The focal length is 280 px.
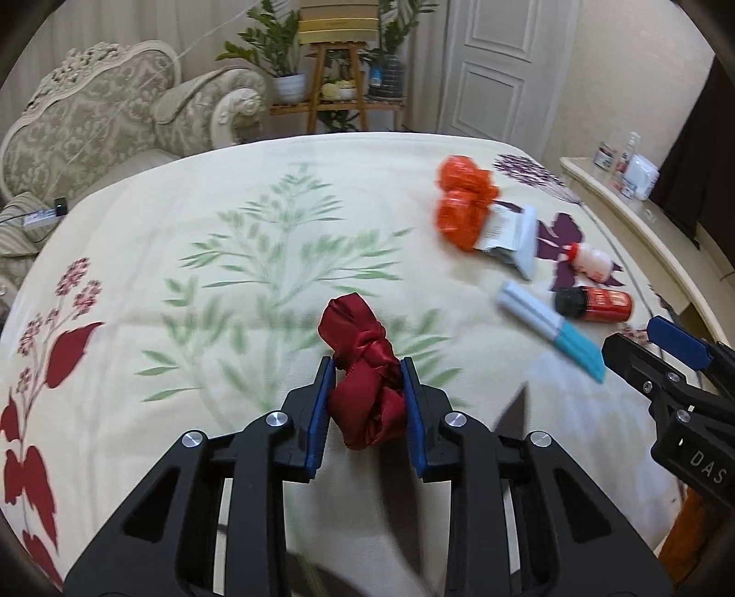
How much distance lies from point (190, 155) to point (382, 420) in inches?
38.81

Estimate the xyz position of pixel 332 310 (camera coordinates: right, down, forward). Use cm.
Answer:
(-1.6, 0.6, 12.8)

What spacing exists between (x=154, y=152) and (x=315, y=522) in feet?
4.031

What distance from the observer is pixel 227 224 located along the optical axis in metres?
0.206

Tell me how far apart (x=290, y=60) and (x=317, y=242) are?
1212 millimetres

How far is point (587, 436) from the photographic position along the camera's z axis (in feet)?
0.357

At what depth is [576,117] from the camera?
924 millimetres

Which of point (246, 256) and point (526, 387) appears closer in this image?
point (526, 387)

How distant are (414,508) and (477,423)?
0.057 metres

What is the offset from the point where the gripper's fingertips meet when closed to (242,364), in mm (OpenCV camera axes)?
(-65, 0, 3)

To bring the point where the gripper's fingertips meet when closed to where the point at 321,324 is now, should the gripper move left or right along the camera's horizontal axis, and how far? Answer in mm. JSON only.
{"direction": "left", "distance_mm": 22}

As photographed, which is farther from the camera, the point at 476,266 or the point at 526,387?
the point at 476,266

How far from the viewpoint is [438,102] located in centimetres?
165.0

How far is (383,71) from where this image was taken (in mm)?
892

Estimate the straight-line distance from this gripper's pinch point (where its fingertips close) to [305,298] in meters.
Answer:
0.059

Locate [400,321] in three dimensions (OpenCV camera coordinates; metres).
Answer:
(0.018, 0.014, 0.155)

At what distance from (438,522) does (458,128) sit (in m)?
2.135

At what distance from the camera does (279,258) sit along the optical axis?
18.2 cm

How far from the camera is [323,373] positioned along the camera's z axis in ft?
0.348

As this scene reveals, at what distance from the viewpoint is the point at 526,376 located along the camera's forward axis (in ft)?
0.440

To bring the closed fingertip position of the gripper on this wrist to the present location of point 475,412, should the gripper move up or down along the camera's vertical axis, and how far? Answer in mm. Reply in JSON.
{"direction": "down", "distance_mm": 21}

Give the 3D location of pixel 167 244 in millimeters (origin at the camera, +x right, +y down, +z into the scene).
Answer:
(-168, -43, 191)

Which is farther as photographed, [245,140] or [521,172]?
[245,140]

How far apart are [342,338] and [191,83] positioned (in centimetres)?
106.6

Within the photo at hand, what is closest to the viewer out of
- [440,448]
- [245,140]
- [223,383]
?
[440,448]

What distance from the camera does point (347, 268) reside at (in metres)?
0.178

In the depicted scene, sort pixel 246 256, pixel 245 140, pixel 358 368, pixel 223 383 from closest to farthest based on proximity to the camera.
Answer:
pixel 358 368
pixel 223 383
pixel 246 256
pixel 245 140
